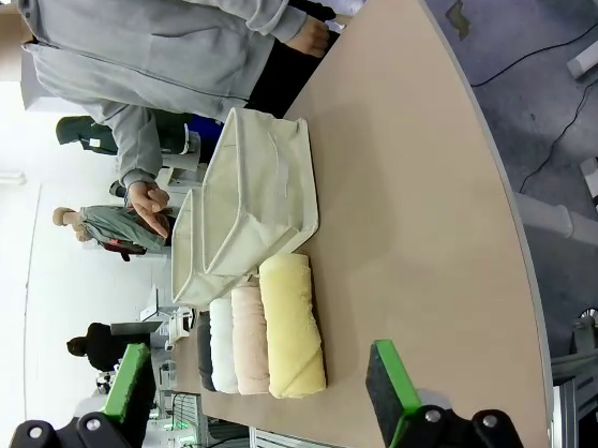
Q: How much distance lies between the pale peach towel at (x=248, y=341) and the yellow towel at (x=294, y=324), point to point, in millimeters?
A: 179
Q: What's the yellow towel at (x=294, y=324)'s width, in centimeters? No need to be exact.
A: 8
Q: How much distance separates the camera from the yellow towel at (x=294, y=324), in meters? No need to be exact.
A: 0.54
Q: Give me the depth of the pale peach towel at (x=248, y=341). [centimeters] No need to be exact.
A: 70
